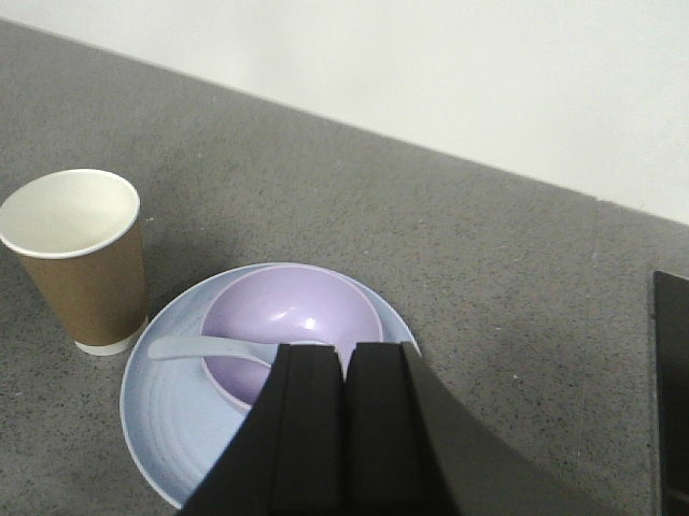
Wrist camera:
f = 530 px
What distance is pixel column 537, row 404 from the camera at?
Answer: 17.0 in
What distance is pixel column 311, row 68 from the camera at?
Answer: 26.9 in
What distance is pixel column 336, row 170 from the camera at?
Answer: 25.2 in
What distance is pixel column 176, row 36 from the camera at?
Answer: 28.8 in
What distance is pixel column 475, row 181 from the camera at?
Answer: 25.6 in
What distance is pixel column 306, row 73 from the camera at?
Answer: 27.2 in
